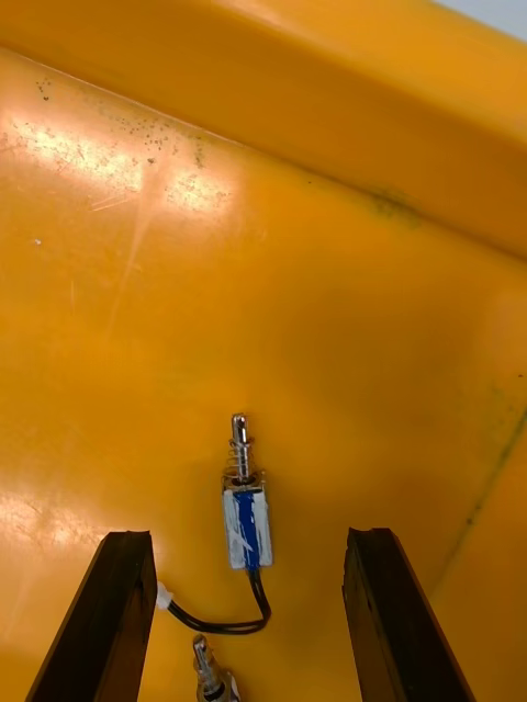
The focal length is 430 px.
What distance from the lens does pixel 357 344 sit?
15.3 centimetres

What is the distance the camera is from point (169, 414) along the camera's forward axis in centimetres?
15.7

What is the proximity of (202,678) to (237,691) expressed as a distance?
0.061 ft

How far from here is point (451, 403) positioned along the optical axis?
0.157 meters

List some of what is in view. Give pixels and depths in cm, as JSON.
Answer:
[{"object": "yellow bin", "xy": [273, 221], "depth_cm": 14.6}]

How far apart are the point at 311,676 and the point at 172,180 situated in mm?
202

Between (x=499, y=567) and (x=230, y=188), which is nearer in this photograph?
(x=230, y=188)

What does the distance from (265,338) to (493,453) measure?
96mm

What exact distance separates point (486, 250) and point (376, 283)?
0.131 ft

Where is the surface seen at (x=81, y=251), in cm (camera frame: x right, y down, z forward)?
(-5.9, -3.0, 14.7)

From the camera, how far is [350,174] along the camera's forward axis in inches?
5.36

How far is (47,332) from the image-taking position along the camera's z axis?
0.152 m

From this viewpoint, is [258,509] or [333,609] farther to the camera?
[333,609]

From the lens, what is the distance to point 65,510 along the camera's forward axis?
0.163 metres

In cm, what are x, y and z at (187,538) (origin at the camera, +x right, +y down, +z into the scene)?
(-2.5, 7.6, 16.5)

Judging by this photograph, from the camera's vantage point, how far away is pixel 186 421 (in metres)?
0.158

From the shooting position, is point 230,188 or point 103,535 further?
point 103,535

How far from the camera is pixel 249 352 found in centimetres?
15.4
